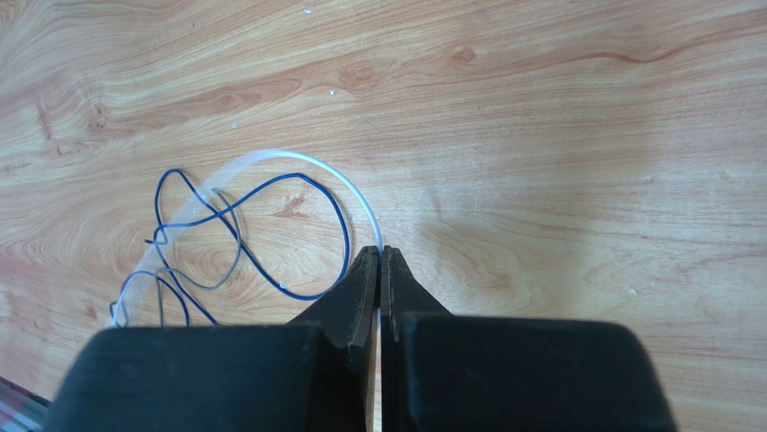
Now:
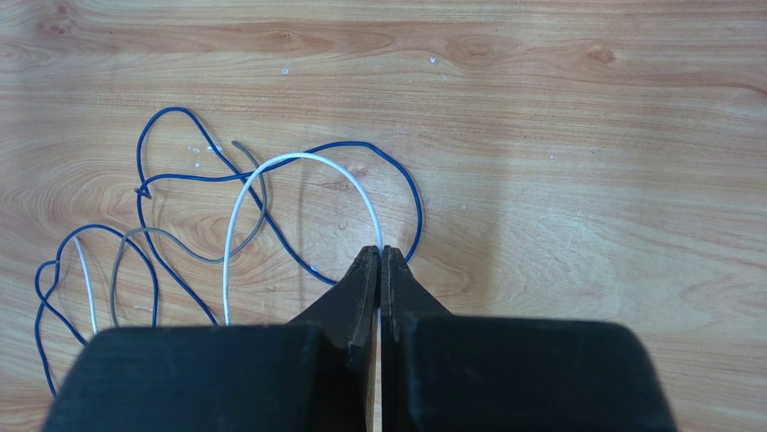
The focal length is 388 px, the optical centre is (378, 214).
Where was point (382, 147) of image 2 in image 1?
[309, 175]
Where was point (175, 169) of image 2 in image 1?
[181, 217]
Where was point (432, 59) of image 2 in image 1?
[331, 91]
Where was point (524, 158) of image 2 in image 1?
[418, 165]
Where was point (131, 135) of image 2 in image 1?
[151, 195]
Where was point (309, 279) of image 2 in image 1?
[281, 295]
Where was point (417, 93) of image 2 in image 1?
[326, 123]
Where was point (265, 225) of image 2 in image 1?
[243, 254]
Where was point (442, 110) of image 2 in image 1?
[347, 134]
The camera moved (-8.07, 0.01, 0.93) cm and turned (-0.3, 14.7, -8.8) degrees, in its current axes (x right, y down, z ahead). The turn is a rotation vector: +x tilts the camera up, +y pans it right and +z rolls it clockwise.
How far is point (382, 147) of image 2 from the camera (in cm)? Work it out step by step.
In image 1: (309, 175)
Lens distortion: small
With the camera's turn undone = (309, 175) rotated by (0.3, -14.7, 8.8) degrees = (207, 151)
Parallax in x = 207 - 382 = -175 px
Pixels from centre = 207 - 378 = -171 px
Depth = (focal length × move right - pixels from centre × move ahead) / parallax = (388 × (-8.07) - (-171) × 0.93) / (-175) = (-3131.16 - (-159.03)) / (-175) = -2972.13 / (-175) = 17.0 cm
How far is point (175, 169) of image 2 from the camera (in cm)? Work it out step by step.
In image 1: (181, 217)
Lens distortion: small
With the camera's turn undone = (181, 217) rotated by (0.3, -14.7, 8.8) degrees = (36, 171)
Parallax in x = 36 - 175 = -139 px
Pixels from centre = 36 - 378 = -342 px
Depth = (focal length × move right - pixels from centre × move ahead) / parallax = (388 × (-8.07) - (-342) × 0.93) / (-139) = (-3131.16 - (-318.06)) / (-139) = -2813.1 / (-139) = 20.2 cm
